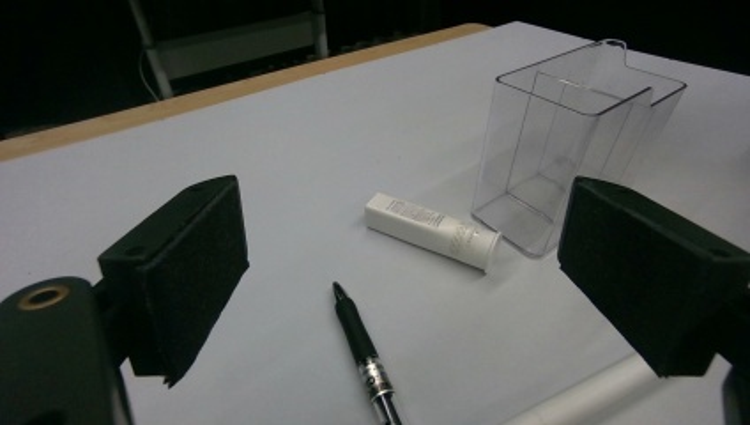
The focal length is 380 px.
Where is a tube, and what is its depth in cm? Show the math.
Pixel: (434, 232)
Endpoints: (364, 207), (493, 253)
Span in the image = √((493 − 364)² + (253 − 207)²) = 137 px
Real span ≈ 8.8 cm
Distance = focal length × real span ÷ span in the image = 380 × 8.8 ÷ 137 = 24.4 cm
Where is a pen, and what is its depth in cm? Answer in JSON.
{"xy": [363, 349], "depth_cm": 18.9}
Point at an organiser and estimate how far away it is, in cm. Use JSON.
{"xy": [573, 147], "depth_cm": 19.2}
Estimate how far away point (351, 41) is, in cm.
250.4
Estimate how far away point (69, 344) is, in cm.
5.0
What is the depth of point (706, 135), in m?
0.37
